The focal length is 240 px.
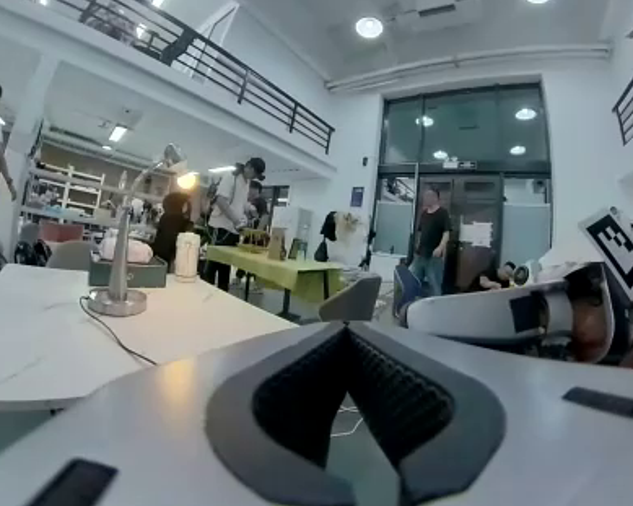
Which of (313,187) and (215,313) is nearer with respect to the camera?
(215,313)

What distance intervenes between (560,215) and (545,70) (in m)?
2.810

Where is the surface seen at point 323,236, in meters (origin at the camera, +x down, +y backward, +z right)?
(-0.357, -5.501, 0.141)

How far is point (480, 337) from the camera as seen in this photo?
11.7cm

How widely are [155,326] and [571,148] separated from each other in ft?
17.608

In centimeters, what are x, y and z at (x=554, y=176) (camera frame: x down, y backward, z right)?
(-110.1, -288.4, 393.8)

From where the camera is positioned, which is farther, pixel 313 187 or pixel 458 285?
pixel 313 187

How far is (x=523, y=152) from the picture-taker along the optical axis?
10.818 ft

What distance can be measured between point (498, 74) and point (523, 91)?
25.08 inches

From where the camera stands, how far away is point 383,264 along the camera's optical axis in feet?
15.389

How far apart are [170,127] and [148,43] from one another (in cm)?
136.0

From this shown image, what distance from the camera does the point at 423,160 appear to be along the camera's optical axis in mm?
4462

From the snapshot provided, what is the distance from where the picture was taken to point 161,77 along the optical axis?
7.577ft

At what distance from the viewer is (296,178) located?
20.024 ft

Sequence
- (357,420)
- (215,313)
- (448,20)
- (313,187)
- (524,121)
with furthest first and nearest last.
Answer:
(313,187) → (524,121) → (448,20) → (357,420) → (215,313)

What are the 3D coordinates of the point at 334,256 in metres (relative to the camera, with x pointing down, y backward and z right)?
(0.075, -5.263, 0.376)

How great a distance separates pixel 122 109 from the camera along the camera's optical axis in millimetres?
3027

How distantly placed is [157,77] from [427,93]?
507.9cm

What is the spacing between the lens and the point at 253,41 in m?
3.422

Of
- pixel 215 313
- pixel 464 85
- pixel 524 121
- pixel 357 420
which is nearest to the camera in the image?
pixel 215 313

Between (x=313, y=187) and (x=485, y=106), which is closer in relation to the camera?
(x=485, y=106)

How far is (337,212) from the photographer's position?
5.098 metres

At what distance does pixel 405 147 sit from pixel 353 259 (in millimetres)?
2650
